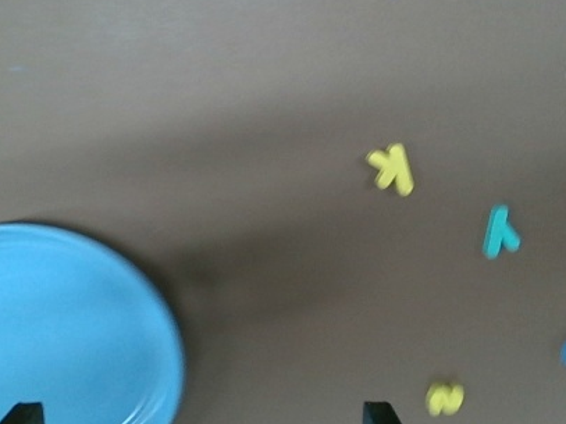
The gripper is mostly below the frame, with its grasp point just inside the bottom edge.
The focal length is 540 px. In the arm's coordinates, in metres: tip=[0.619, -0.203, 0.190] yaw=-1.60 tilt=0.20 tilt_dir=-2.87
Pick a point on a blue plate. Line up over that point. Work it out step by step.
Blue plate: pixel (2, 316)
Going straight down, the gripper lands at: (204, 222)
Gap right in the image ≈ -0.134 m
Gap up in the image ≈ -0.057 m
Image right, in the arm's axes = (cos(yaw), sin(yaw)) = (cos(-1.60), sin(-1.60)) = (-0.029, -1.000)
Image up, in the arm's axes = (-sin(yaw), cos(yaw)) = (1.000, -0.029)
Move = gap right · image right + gap up · image up = -0.134 · (-0.029, -1.000) + (-0.057) · (1.000, -0.029) = (-0.053, 0.136) m
Goal = tip + move = (0.619, -0.203) + (-0.053, 0.136) = (0.566, -0.067) m
Length of the move = √((-0.053)² + 0.136²) = 0.146 m
Lined up to begin with (within 0.02 m)? 0.146 ≥ 0.02, so no
